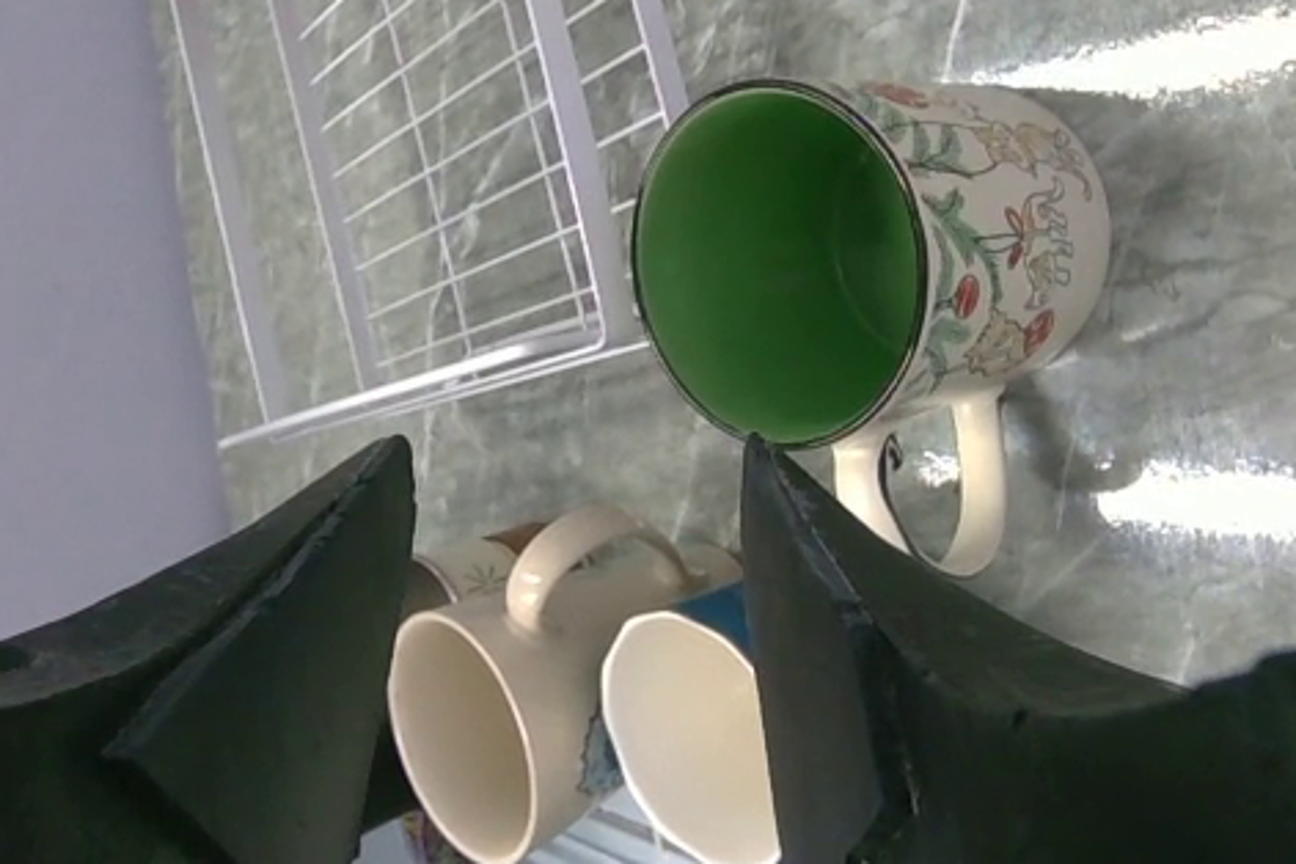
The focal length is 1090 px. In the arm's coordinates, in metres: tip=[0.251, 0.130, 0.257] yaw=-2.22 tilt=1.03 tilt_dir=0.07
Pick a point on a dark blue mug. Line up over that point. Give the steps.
Dark blue mug: pixel (700, 736)
Where the gripper would land: (1237, 291)
Offset right in the picture ≈ -0.114 m
Offset up in the picture ≈ -0.148 m
Picture right, in the arm's axes = (cos(yaw), sin(yaw)) = (cos(-2.22), sin(-2.22)) = (-0.605, -0.797)
Picture up, in the arm's axes = (-sin(yaw), cos(yaw)) = (0.797, -0.605)
Move = offset right × picture right + offset up × picture up = -0.114 × (-0.605, -0.797) + (-0.148) × (0.797, -0.605) = (-0.049, 0.180) m
Target = tip + move = (0.251, 0.130) + (-0.049, 0.180) = (0.202, 0.310) m
Distance to move = √((-0.049)² + 0.180²) = 0.187 m
Lined up already (within 0.02 m)? 0.187 ≥ 0.02, so no
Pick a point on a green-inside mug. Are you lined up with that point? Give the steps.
Green-inside mug: pixel (810, 268)
Where the gripper would land: (1237, 291)
Offset right in the picture ≈ -0.129 m
Offset up in the picture ≈ -0.002 m
Picture right, in the arm's axes = (cos(yaw), sin(yaw)) = (cos(-2.22), sin(-2.22)) = (-0.605, -0.797)
Picture up, in the arm's axes = (-sin(yaw), cos(yaw)) = (0.797, -0.605)
Move = offset right × picture right + offset up × picture up = -0.129 × (-0.605, -0.797) + (-0.002) × (0.797, -0.605) = (0.076, 0.104) m
Target = tip + move = (0.251, 0.130) + (0.076, 0.104) = (0.327, 0.234) m
Distance to move = √(0.076² + 0.104²) = 0.129 m
Lined up (within 0.02 m)? 0.129 ≥ 0.02, so no
